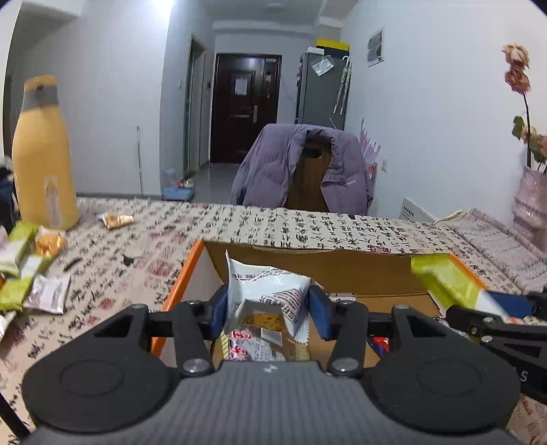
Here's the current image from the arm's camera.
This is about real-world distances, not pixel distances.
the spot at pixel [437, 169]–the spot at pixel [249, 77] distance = 389 cm.
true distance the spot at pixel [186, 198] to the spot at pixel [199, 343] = 271 cm.
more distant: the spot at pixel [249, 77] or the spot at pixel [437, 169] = The spot at pixel [249, 77].
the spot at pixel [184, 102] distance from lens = 287 cm.
